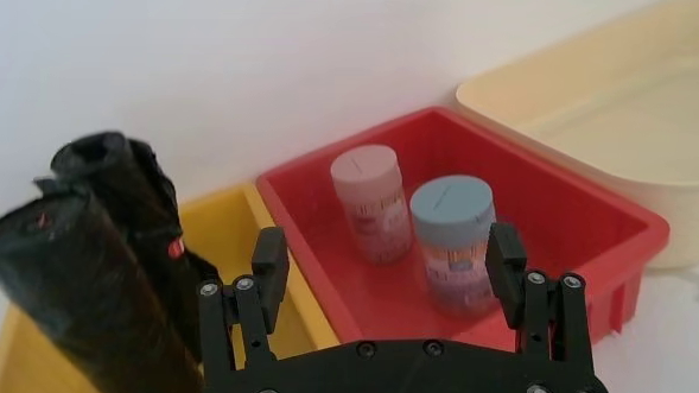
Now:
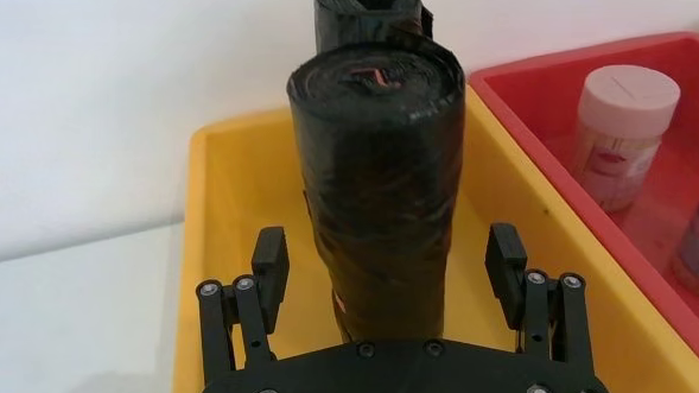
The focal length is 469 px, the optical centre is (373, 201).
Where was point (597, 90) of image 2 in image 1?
[337, 173]
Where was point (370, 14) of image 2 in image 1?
[81, 169]
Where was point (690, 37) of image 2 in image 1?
[434, 110]
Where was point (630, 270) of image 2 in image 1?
[327, 310]
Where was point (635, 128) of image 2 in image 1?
[370, 195]
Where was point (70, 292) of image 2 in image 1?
out of view
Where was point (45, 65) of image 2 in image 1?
out of view
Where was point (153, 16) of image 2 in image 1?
out of view
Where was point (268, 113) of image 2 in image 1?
hidden
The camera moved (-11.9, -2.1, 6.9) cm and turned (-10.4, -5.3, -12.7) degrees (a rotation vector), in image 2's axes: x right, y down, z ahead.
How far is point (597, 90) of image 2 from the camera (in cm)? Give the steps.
In image 1: (337, 173)
Lens distortion: small
Corrected for the turn = (337, 173) rotated by (10.4, 5.3, 12.7) degrees = (397, 84)
Shift in x = 397 - 597 = -200 px
Pixels from centre = 397 - 373 = 24 px
Depth = (focal length · move right - pixels from centre · move ahead) / shift = (469 · (-11.9) - 24 · 6.9) / (-200) = (-5581.1 - 165.6) / (-200) = -5746.7 / (-200) = 28.7 cm
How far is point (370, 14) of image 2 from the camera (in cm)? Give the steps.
In image 1: (81, 169)
Lens distortion: small
Corrected for the turn = (81, 169) rotated by (10.4, 5.3, 12.7) degrees = (151, 27)
Shift in x = 151 - 370 = -219 px
Pixels from centre = 151 - 373 = -222 px
Depth = (focal length · move right - pixels from centre · move ahead) / shift = (469 · (-11.9) - (-222) · 6.9) / (-219) = (-5581.1 - (-1531.8)) / (-219) = -4049.3 / (-219) = 18.5 cm
